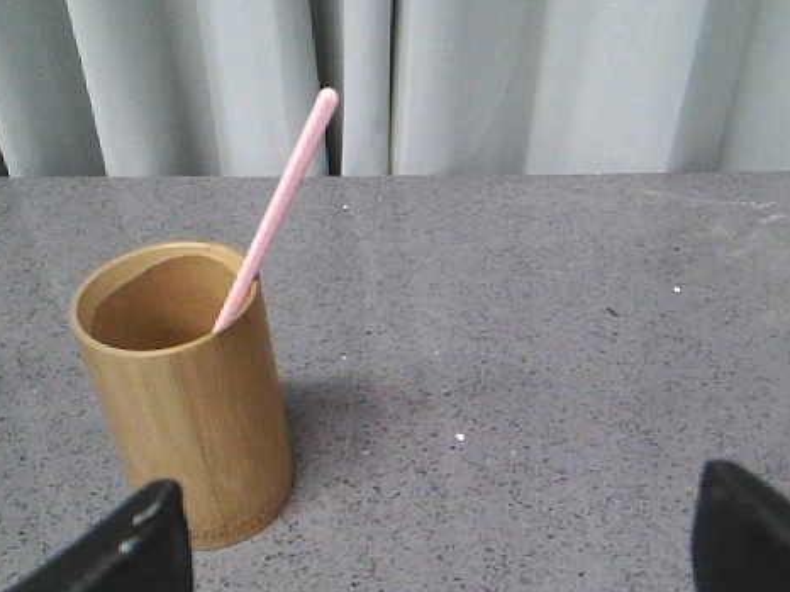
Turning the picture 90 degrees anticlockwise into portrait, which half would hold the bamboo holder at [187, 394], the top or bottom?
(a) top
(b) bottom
(b)
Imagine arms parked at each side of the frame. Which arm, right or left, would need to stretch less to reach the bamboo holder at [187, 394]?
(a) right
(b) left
(b)
